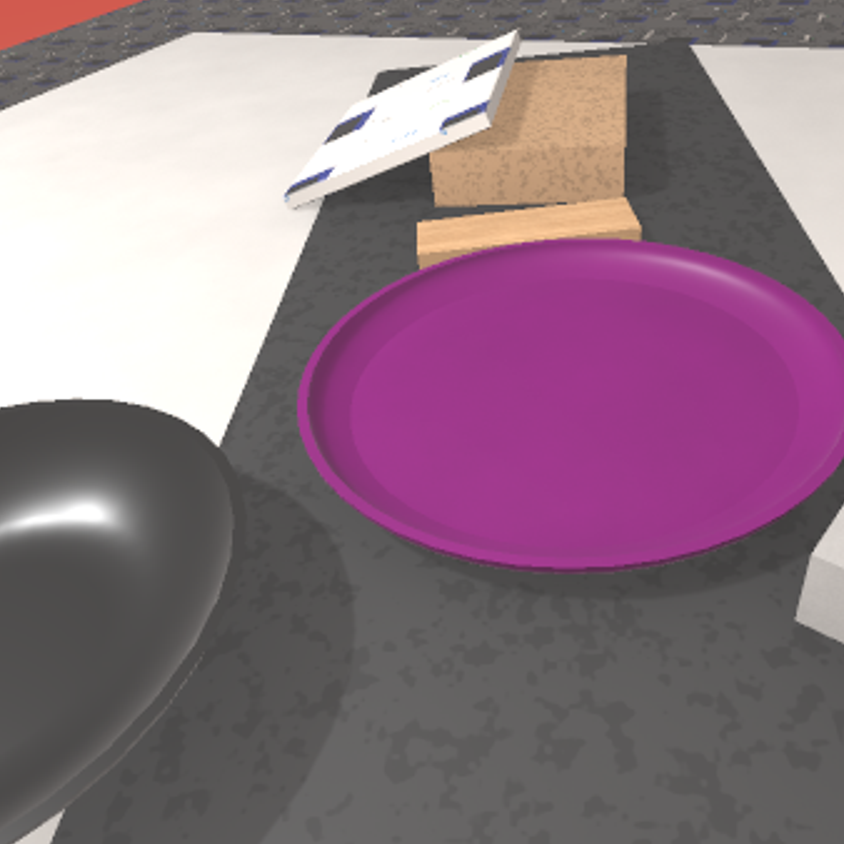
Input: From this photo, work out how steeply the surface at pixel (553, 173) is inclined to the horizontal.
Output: Approx. 90°.
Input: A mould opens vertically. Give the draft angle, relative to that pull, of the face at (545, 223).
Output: Approx. 90°.
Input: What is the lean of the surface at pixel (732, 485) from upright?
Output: Approx. 90°.
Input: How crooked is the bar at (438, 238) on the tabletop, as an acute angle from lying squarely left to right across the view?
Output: Approx. 1°.
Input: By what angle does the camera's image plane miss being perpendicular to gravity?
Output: Approx. 52°.
